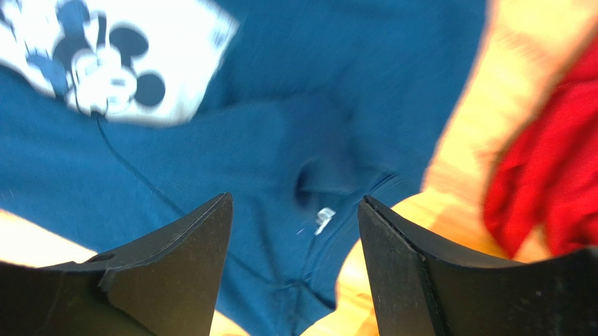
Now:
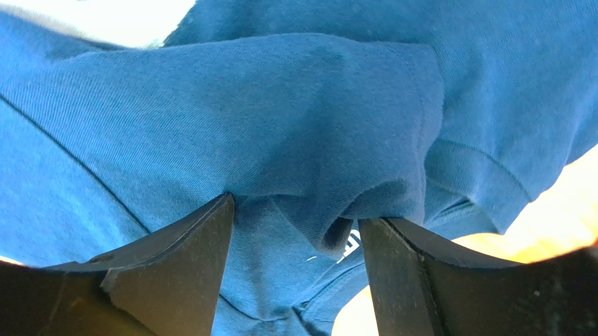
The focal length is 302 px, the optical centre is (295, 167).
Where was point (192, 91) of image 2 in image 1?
[187, 159]
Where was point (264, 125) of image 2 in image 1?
[227, 170]
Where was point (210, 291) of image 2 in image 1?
on the gripper
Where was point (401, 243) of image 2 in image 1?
on the gripper
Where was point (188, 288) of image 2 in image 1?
on the gripper
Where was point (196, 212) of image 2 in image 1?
on the gripper
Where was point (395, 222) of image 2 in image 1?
on the gripper
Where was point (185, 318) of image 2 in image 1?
on the gripper
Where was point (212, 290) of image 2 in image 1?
on the gripper
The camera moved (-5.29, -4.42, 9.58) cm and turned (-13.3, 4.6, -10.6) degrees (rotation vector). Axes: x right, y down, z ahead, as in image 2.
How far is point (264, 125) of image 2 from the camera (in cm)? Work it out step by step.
Match in image 1: (227, 170)
Lens distortion: small
Without the rotation = (227, 170) rotated by (13.3, -4.6, 10.6) degrees = (206, 83)
Disparity in x = 206 − 264 = -58 px
Pixels from centre = 206 − 295 = -89 px
Depth = (focal length × move right − pixels from centre × move ahead) ÷ disparity = (302 × (-5.29) − (-89) × 9.58) ÷ (-58) = (-1597.58 − (-852.62)) ÷ (-58) = -744.96 ÷ (-58) = 12.8 cm
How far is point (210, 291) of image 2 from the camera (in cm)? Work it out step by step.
Match in image 1: it moves with the camera, so can't triangulate
Estimated depth ≈ 11.4 cm
